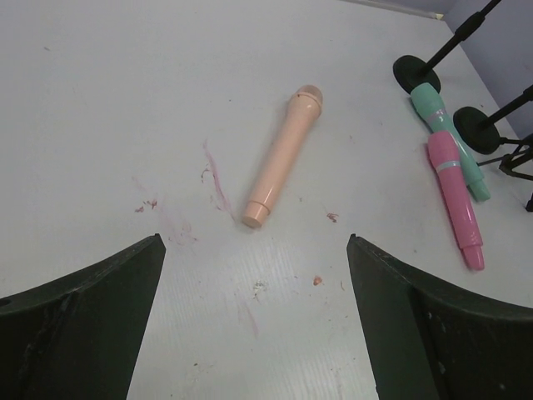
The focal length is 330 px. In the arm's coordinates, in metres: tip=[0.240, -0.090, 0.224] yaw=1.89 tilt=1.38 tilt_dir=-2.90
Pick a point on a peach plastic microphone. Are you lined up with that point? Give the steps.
Peach plastic microphone: pixel (304, 110)
Spot straight below the gripper: (187, 316)
Error right in the picture ≈ 0.121 m
Error up in the picture ≈ 0.271 m
Picture right, in the arm's axes = (cos(yaw), sin(yaw)) = (cos(1.89), sin(1.89)) = (-0.314, 0.949)
Picture up, in the arm's axes = (-sin(yaw), cos(yaw)) = (-0.949, -0.314)
Move = error right · picture right + error up · picture up = 0.121 · (-0.314, 0.949) + 0.271 · (-0.949, -0.314) = (-0.295, 0.030) m
New position = tip + move = (0.240, -0.090) + (-0.295, 0.030) = (-0.055, -0.060) m
Length of the move = √((-0.295)² + 0.030²) = 0.297 m
Lined up (within 0.02 m)? 0.297 ≥ 0.02, so no
